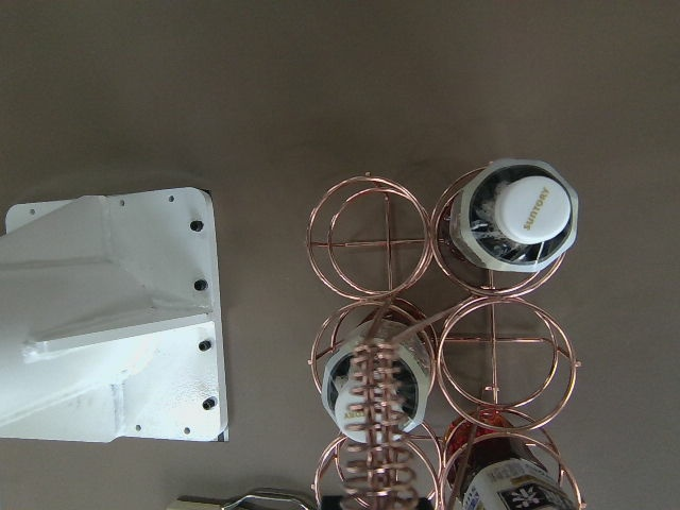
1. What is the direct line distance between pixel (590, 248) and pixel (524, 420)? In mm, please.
158 mm
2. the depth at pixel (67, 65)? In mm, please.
534 mm
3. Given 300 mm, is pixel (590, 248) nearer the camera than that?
no
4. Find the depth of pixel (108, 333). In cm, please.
39.3 cm
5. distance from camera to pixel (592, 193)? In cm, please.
40.8 cm
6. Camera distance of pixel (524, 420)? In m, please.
0.430 m
